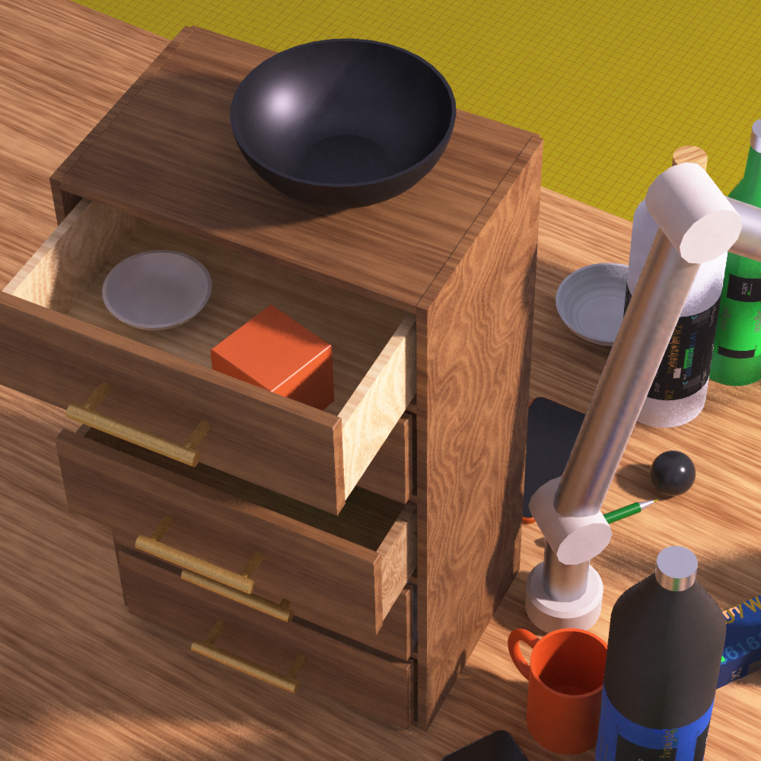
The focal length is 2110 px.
> How far does the bowl @ (343, 121) lie from the point of view of this shot?
Options: 2.39 meters | 1.56 meters
1.56 meters
> Tell me if the bottle @ (661, 666) is beyond 3 meters from the camera.
Options: No | Yes
No
> Which is nearer to us in this shot, the ball @ (673, 472) or the cube @ (278, 358)?
Options: the ball | the cube
the cube
